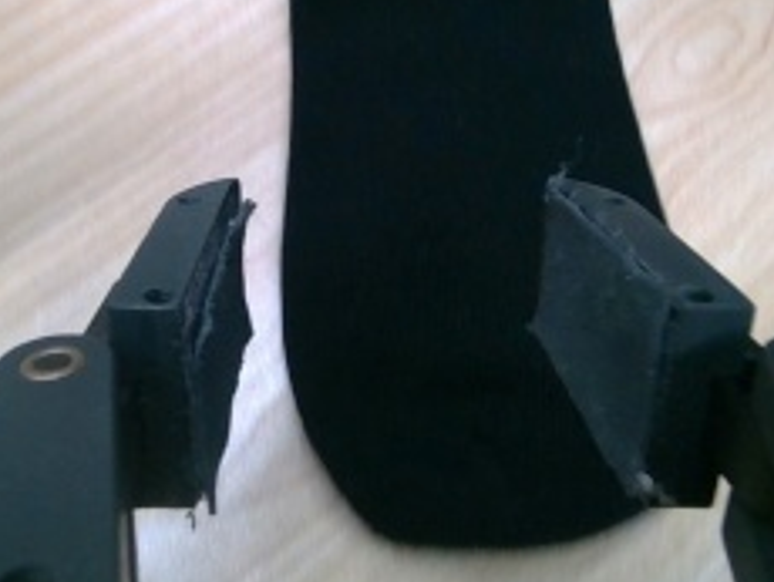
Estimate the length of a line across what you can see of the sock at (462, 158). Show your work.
Real span ≈ 8.1 cm
Edge pixels: (292, 178), (636, 138)
Span in the image = √((636 − 292)² + (178 − 138)²) = 346 px
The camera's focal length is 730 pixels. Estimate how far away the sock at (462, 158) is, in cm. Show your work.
Distance = focal length × real span ÷ span in the image = 730 × 8.1 ÷ 346 = 17.1 cm
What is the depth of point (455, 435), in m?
0.142
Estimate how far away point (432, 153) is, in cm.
17.0
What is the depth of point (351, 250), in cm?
15.9
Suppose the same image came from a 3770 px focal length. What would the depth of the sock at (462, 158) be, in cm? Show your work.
Distance = focal length × real span ÷ span in the image = 3770 × 8.1 ÷ 346 = 88.3 cm
